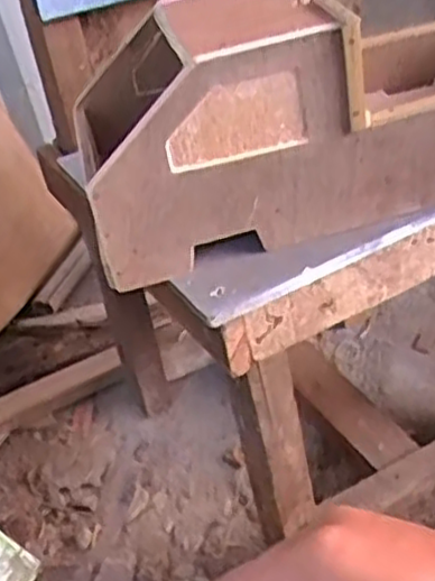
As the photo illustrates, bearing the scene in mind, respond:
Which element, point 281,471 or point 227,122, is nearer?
point 227,122

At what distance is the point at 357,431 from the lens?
90.0cm

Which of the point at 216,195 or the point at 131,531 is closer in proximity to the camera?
the point at 216,195

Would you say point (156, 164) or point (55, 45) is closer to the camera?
point (156, 164)

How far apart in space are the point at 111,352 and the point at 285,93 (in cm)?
58.7

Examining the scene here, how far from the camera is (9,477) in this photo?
1003 mm

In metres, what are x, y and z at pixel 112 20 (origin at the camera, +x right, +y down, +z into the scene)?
(-0.106, -0.276, 0.825)

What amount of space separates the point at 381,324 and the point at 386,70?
46.2 centimetres

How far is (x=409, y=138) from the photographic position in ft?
1.92

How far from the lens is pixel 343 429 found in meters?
0.91

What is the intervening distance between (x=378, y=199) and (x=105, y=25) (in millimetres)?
381

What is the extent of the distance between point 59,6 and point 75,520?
1.836 feet

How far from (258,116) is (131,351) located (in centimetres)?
51.6

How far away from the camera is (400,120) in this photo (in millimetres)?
575

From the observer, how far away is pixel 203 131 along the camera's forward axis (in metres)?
0.55

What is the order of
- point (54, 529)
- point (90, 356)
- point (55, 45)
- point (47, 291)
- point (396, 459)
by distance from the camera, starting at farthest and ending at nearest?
point (47, 291)
point (90, 356)
point (54, 529)
point (396, 459)
point (55, 45)

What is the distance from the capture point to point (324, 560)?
0.27 m

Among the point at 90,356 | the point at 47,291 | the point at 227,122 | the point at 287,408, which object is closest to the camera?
the point at 227,122

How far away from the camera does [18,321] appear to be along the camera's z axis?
1.23 m

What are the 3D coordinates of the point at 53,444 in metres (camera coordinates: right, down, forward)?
(-0.208, 0.197, 1.030)

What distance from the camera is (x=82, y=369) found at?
3.513 feet

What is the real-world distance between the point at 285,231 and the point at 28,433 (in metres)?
0.58

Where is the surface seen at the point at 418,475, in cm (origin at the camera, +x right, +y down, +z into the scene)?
(20.9, 19.2, 81.0)
